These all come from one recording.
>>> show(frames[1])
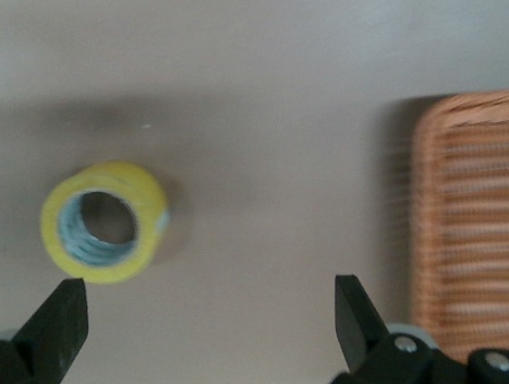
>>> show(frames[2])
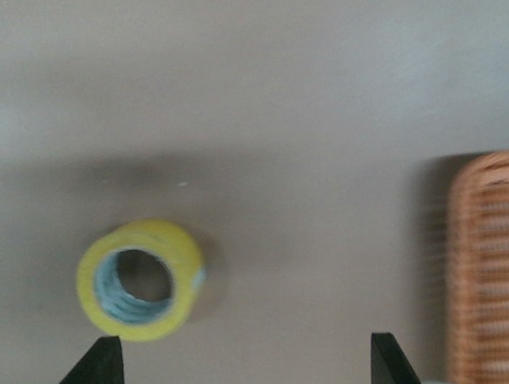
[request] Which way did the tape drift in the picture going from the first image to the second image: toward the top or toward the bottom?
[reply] toward the bottom
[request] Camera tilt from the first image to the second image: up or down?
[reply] up
